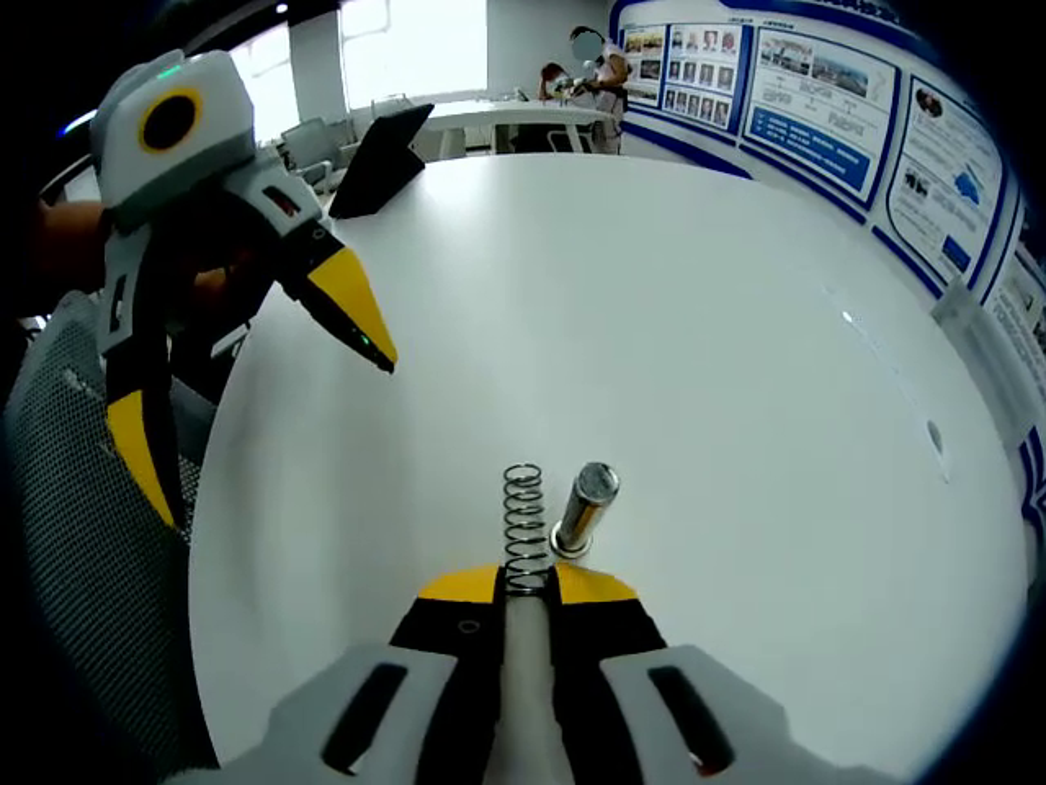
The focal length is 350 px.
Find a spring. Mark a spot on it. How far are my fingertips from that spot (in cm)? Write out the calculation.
Where the fingertips would meet: at (539, 561), depth: about 12.5 cm
Spring: at (525, 499), depth: about 13.9 cm
Forward = object depth - fingertip depth = 13.9 - 12.5 = 1.4 cm
Right of the fingertips: about -0.6 cm
Down from the fingertips: about -2.2 cm
Straight-line distance = sqrt(forward^2 + right^2 + down^2) = sqrt(1.4^2 + (-0.6)^2 + (-2.2)^2) = 2.7 cm
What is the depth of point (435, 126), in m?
1.336
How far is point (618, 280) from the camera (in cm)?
24.0
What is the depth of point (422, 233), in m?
0.292
